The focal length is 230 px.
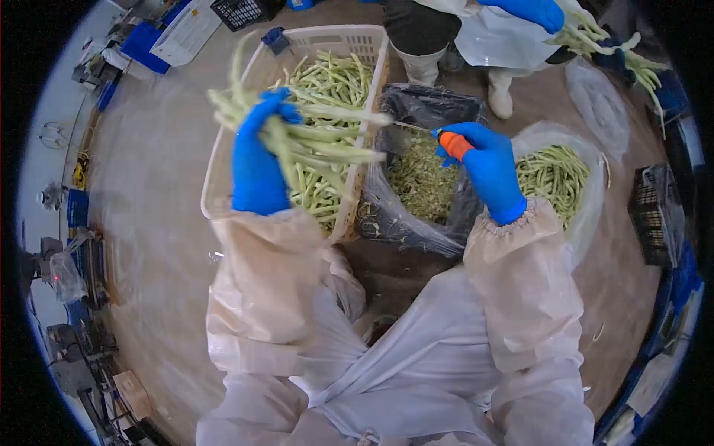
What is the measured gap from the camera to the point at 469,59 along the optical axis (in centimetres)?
43.6

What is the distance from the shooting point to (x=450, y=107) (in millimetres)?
547

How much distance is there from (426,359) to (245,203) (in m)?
0.36

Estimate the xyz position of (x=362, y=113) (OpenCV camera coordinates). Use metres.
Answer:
(-0.001, -0.124, 0.232)

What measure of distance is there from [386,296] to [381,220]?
1.046ft

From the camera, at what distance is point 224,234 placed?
0.595ft

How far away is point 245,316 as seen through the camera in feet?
0.71

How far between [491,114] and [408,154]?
442 millimetres

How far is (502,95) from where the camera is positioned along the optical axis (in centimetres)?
60.4

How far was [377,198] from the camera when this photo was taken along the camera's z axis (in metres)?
0.51

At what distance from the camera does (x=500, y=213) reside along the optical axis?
0.738ft

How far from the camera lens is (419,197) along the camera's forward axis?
62.0 centimetres

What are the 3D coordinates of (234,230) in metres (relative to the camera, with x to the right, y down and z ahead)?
(-0.116, 0.005, 0.182)

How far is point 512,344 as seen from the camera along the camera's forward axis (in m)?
0.23

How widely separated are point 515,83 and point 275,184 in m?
1.07

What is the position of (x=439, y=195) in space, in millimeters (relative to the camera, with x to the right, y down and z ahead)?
(213, -83, 614)

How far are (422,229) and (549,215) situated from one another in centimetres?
32.3
